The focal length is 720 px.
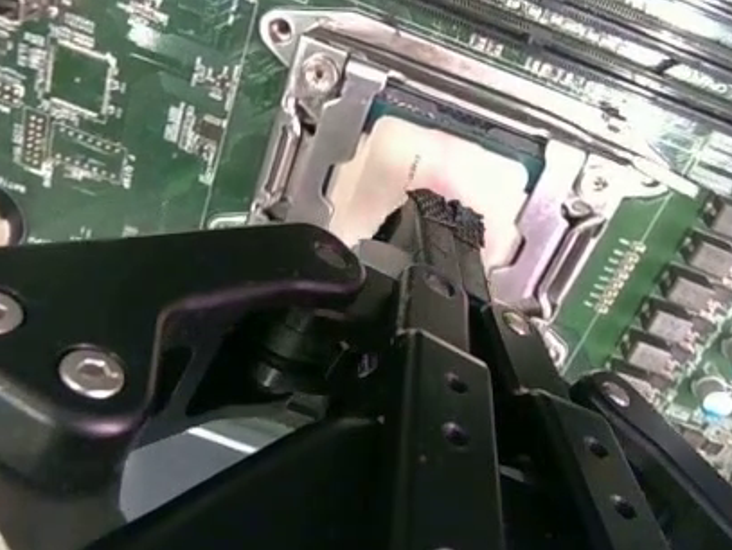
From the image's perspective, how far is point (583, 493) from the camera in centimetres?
8.3

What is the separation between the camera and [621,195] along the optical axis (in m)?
0.169

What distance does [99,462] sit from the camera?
0.068 metres

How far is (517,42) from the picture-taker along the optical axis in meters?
0.157

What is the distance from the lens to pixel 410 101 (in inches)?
6.41

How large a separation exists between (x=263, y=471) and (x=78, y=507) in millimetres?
18

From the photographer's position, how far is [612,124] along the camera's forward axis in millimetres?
162

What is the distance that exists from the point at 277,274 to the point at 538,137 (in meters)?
0.088

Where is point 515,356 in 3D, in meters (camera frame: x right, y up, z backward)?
(0.024, -0.013, -0.114)

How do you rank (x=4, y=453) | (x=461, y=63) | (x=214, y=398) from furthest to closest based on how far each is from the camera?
(x=461, y=63) → (x=214, y=398) → (x=4, y=453)

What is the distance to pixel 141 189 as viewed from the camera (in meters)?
0.190

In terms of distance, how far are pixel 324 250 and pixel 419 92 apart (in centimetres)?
6.5

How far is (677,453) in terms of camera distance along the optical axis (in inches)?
4.21

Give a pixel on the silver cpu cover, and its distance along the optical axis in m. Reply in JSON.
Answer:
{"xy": [312, 139], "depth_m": 0.169}

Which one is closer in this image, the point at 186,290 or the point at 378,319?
the point at 186,290

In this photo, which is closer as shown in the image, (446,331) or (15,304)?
(15,304)

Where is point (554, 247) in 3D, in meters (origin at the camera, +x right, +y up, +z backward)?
(0.047, 0.007, -0.175)
